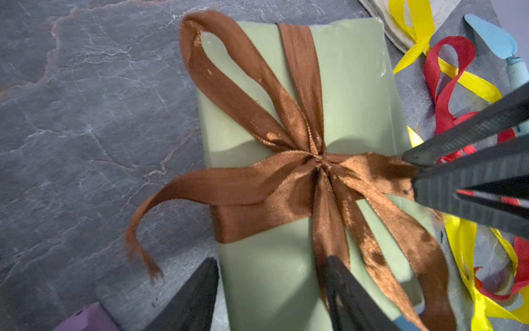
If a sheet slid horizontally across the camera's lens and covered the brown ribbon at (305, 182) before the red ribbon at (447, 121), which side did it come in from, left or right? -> Left
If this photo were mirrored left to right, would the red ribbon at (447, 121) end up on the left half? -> Yes
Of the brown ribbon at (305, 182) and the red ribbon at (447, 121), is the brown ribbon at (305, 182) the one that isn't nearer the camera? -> No
